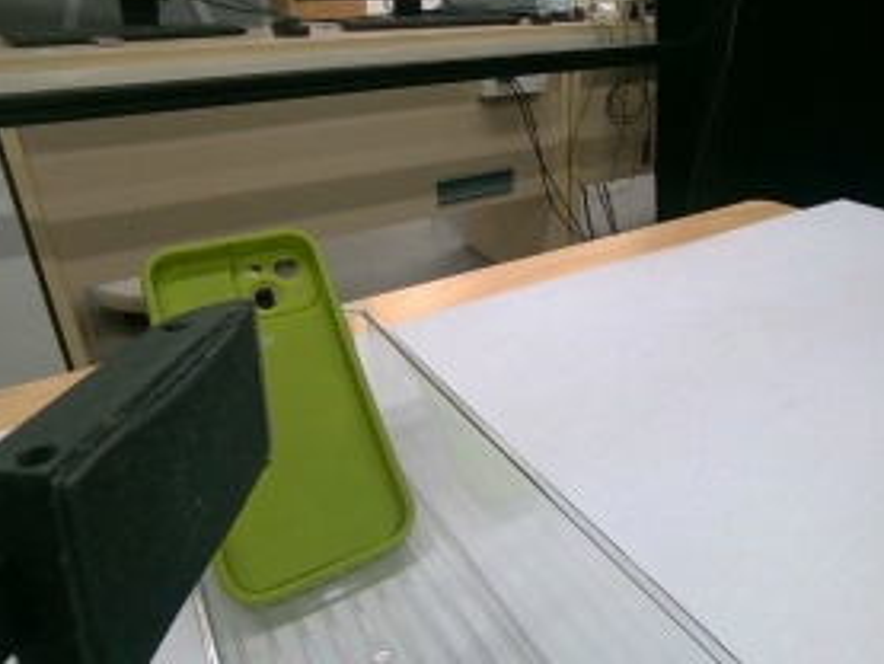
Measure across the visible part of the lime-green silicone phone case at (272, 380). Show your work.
Real span ~ 15.1 cm
Endpoints: (236, 238), (324, 578)
Span in pixels = sqrt((324 - 236)**2 + (578 - 238)**2) = 351 px
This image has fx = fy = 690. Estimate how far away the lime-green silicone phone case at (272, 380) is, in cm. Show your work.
Distance from the camera = focal length * real span / span in pixels = 690 * 15.1 / 351 = 29.7 cm
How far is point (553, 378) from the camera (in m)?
0.404
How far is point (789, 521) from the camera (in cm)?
29.3
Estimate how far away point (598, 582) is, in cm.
26.5
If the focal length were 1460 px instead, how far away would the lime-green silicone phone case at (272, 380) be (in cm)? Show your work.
Distance from the camera = focal length * real span / span in pixels = 1460 * 15.1 / 351 = 62.8 cm
